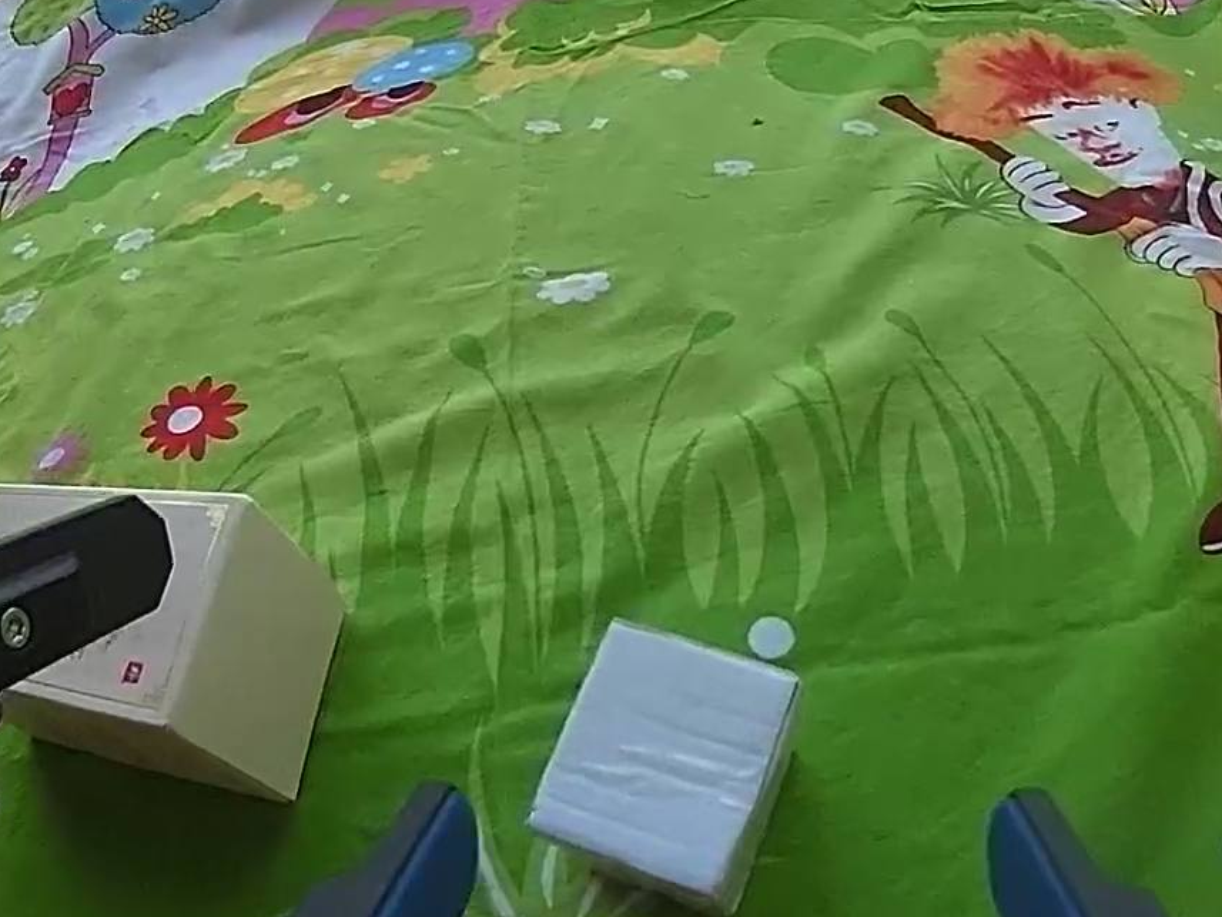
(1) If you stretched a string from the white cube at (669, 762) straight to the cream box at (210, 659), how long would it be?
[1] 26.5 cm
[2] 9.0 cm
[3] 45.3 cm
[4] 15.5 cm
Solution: 2
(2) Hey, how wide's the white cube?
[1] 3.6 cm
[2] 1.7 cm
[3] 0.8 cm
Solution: 1
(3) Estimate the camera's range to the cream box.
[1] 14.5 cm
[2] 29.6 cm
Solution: 1
